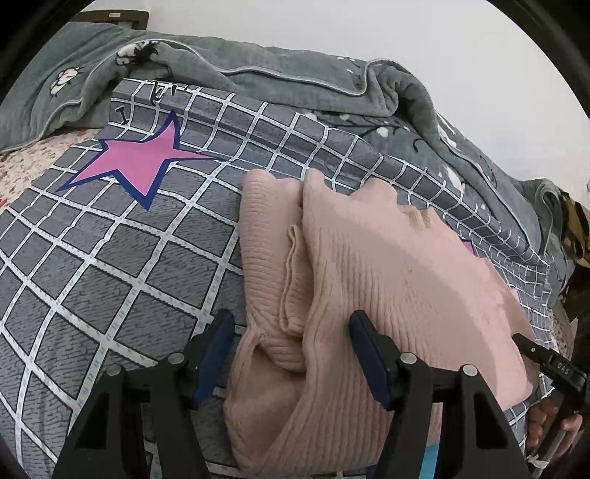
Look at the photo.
**Question:** How long would a straight line from the checked blanket at (111,258) to point (315,154) be?
**Answer:** 0.253 metres.

**Question:** Is point (315,154) or the ribbed pink sweater at (387,295) the nearer one?
**Answer:** The ribbed pink sweater at (387,295).

**Question:** How far into the scene is the checked blanket at (111,258), counting from the camera?
**Answer:** 0.106 metres.

